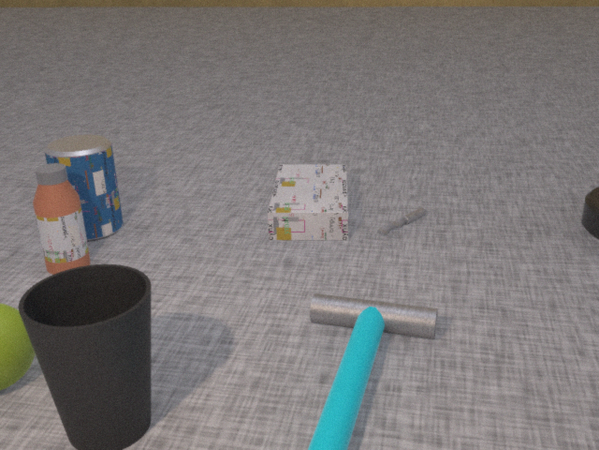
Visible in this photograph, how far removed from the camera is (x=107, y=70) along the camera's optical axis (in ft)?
5.600

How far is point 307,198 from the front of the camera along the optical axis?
78.2 cm

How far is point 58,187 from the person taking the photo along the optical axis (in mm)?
667

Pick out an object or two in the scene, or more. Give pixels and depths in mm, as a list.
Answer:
- cup [94,355]: 413 mm
- hammer [359,355]: 512 mm

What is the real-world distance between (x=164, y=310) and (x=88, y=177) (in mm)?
205

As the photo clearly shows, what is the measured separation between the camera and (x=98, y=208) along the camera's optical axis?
75.6cm

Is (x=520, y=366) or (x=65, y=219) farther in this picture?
(x=65, y=219)

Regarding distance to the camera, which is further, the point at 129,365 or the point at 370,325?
the point at 370,325

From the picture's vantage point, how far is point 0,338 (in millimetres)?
494

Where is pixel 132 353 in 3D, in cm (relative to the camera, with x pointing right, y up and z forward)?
(-11.0, -8.4, 43.1)

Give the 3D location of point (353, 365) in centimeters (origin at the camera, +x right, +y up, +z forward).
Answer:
(4.1, -10.7, 50.1)

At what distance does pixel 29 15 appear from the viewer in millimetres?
2887

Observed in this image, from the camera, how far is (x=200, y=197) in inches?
35.00

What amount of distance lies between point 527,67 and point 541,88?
22.4 centimetres

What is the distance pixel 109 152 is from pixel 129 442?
0.388 meters

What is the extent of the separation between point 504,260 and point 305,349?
0.265 meters

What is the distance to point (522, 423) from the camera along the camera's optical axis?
0.475 metres
